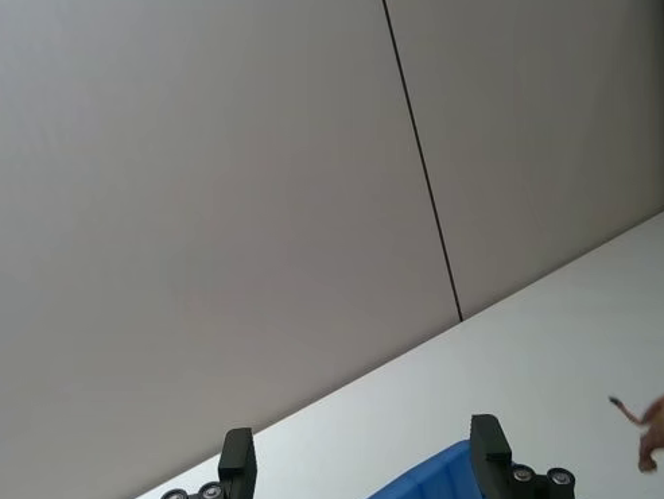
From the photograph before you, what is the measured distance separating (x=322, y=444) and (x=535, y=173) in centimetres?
43.1

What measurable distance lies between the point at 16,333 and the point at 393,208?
0.385 metres

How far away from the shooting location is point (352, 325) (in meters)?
0.591

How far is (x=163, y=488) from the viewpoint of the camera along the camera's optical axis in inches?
19.63

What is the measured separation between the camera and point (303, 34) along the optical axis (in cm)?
52.4

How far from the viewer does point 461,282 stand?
0.653m

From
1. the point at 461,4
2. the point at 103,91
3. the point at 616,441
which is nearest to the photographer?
the point at 616,441

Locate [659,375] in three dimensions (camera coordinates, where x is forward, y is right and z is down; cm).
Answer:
(45.8, 28.7, 11.0)

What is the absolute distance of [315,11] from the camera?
1.729 ft

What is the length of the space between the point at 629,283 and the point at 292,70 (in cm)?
46.1

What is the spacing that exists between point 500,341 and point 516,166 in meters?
0.225

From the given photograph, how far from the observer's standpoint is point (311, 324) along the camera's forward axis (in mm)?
569

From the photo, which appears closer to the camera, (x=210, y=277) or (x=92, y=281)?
(x=92, y=281)

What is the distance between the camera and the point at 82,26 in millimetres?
439

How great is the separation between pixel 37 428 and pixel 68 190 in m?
0.209

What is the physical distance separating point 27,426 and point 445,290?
456 millimetres

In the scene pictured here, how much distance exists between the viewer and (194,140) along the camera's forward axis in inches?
19.29

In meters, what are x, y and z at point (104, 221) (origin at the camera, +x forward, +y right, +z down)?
(0.464, -0.199, -0.024)

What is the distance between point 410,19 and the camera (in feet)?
1.882

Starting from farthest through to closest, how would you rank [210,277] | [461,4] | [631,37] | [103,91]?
[631,37]
[461,4]
[210,277]
[103,91]

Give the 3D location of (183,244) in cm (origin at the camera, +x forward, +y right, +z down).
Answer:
(49.8, -13.9, -0.4)

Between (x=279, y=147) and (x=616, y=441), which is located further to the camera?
(x=279, y=147)

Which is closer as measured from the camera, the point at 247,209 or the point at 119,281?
the point at 119,281
